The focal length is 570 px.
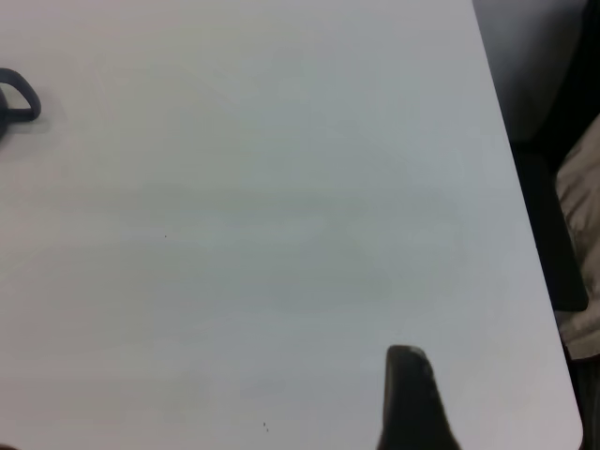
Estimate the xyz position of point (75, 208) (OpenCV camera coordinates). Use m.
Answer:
(-0.203, -0.020, 0.530)

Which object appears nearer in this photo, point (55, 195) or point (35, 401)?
point (35, 401)

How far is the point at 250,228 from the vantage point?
0.532 meters

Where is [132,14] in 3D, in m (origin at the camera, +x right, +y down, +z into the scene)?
(-0.186, -0.248, 0.661)

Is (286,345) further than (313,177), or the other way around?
(313,177)

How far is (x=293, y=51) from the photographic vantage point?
650 millimetres

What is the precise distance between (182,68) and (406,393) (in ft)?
1.900

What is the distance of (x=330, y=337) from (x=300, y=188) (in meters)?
0.152

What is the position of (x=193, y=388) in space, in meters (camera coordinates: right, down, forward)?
(-0.081, 0.127, 0.457)

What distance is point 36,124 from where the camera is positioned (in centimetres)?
57.5

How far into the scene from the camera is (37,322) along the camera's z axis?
47.5 cm

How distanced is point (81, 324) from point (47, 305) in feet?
0.114

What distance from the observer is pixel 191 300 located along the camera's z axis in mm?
493

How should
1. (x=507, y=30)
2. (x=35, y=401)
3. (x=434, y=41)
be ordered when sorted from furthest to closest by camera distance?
1. (x=507, y=30)
2. (x=434, y=41)
3. (x=35, y=401)

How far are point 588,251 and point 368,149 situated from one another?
0.569 meters

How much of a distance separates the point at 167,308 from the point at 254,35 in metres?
0.343

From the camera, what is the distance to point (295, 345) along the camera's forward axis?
1.573ft

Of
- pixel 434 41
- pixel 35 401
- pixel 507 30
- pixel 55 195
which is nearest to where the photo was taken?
pixel 35 401

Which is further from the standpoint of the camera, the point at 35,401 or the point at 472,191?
the point at 472,191

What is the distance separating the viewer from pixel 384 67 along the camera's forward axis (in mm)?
646

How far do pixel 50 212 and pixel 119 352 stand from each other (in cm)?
15.4

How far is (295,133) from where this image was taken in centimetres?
59.1

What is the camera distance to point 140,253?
1.679ft
